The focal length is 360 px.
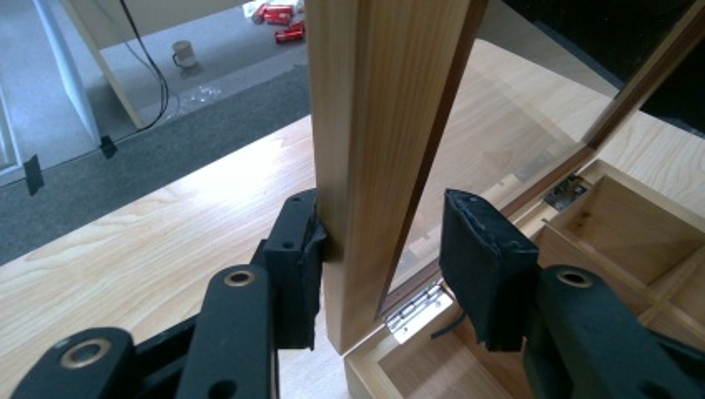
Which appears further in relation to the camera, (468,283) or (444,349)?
(444,349)

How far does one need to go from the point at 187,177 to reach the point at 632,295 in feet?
1.21

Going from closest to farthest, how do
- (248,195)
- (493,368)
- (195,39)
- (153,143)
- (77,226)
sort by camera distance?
(493,368) < (248,195) < (77,226) < (153,143) < (195,39)

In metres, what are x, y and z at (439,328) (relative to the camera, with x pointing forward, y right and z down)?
(0.217, 0.053, 0.077)

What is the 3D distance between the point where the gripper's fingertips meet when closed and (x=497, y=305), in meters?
0.05

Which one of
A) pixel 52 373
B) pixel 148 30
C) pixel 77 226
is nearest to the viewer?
pixel 52 373

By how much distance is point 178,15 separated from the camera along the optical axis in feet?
4.19

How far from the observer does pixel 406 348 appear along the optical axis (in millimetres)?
194

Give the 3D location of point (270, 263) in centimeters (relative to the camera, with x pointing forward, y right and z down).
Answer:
(7.4, -1.7, 1.3)

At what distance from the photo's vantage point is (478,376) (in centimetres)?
23.3

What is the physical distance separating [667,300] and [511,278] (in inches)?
7.29

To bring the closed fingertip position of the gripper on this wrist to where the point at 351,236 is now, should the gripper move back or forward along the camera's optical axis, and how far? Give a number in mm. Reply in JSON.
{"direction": "back", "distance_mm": 31}

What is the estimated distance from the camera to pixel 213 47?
1858 millimetres

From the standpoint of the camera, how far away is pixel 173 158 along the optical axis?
132.5cm

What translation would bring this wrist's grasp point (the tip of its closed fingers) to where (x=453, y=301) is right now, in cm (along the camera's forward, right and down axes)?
(8.4, 4.6, 4.9)

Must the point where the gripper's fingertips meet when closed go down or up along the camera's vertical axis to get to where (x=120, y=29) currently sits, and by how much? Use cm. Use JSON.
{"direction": "up", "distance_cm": 57.5}

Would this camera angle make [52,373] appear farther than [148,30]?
No

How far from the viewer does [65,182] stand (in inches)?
49.78

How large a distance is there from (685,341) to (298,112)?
143.0cm

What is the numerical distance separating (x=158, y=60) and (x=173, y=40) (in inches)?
8.10

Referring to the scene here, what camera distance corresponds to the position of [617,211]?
25.5 centimetres

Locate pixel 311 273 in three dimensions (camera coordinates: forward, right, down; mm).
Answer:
(81, -9, 17)

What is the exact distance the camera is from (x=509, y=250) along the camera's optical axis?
0.240 ft

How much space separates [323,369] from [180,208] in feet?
0.66

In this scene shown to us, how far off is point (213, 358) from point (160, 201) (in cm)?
33.5

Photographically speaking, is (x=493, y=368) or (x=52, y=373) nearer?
(x=52, y=373)

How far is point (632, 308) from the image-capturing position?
7.82 inches
